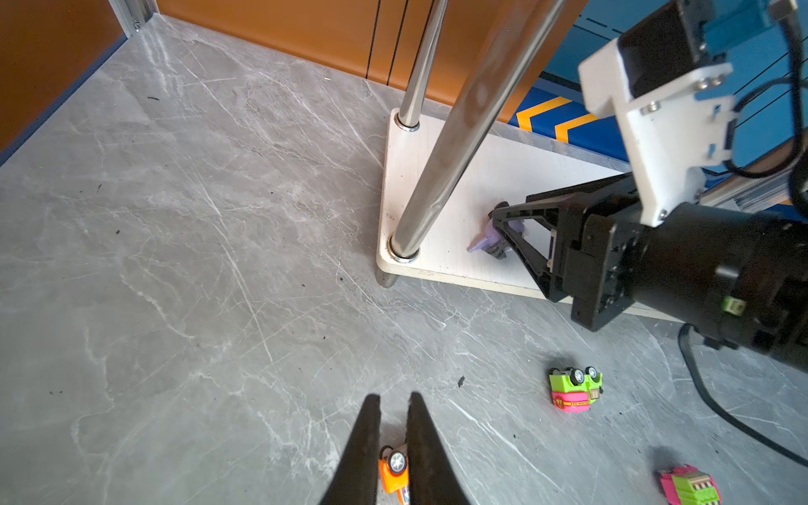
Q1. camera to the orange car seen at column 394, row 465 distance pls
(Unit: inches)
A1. 8.2 in

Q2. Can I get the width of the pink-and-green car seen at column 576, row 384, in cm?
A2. 5.0 cm

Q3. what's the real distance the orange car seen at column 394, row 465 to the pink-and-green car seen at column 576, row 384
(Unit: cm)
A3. 19.4 cm

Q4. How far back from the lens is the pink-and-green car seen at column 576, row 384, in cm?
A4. 27.7 cm

